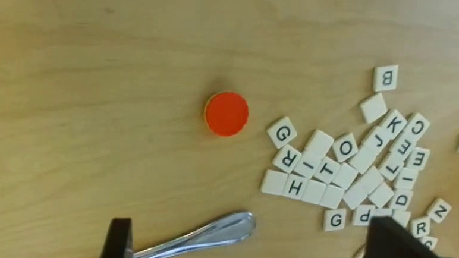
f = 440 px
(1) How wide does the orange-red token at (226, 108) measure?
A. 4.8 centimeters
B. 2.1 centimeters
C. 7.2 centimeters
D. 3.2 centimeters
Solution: D. 3.2 centimeters
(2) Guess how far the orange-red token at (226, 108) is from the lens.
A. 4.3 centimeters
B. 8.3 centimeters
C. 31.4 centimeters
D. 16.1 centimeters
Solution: C. 31.4 centimeters
